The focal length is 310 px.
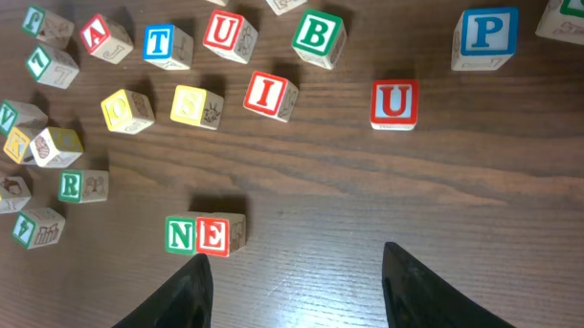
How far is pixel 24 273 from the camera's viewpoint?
0.35m

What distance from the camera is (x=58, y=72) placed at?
0.32m

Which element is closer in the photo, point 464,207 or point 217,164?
point 464,207

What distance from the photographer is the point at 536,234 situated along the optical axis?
208 mm

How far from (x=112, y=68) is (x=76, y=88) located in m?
0.05

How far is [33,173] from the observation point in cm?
35.1

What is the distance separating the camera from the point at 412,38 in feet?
0.77

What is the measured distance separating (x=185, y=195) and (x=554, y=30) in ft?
1.00

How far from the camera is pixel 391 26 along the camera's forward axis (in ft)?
0.78

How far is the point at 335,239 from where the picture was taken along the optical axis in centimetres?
24.7

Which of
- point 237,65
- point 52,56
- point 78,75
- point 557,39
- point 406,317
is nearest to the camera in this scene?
point 406,317

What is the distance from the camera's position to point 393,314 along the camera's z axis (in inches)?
3.39

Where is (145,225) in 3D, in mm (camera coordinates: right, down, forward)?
(-145, 60, 303)

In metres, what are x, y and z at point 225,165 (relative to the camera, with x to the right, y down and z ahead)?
(-0.060, 0.002, 0.278)

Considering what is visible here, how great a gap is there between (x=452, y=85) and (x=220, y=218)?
0.660ft

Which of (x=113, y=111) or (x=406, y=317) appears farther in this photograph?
(x=113, y=111)

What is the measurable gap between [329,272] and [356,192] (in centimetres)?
6.7

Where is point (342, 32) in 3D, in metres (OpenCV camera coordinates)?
(0.037, -0.098, 0.231)

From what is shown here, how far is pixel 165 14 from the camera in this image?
30.2 centimetres

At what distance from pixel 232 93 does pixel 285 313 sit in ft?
0.64

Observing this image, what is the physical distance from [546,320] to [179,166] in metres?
0.30

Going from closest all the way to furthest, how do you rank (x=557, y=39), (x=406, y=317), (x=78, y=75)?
(x=406, y=317) < (x=557, y=39) < (x=78, y=75)

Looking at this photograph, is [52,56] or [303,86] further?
[52,56]
